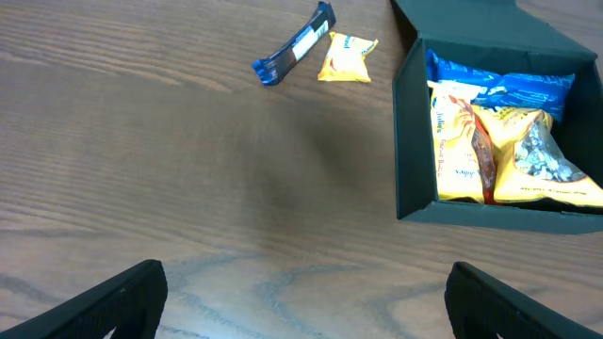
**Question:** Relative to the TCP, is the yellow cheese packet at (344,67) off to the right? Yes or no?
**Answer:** yes

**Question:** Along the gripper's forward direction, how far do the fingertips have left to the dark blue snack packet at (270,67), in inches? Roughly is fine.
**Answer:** 12 inches

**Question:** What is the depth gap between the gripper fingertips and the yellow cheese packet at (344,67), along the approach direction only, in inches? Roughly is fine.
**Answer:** 12 inches

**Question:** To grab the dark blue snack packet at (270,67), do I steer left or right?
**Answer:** left

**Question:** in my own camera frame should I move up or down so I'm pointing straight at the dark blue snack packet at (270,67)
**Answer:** up

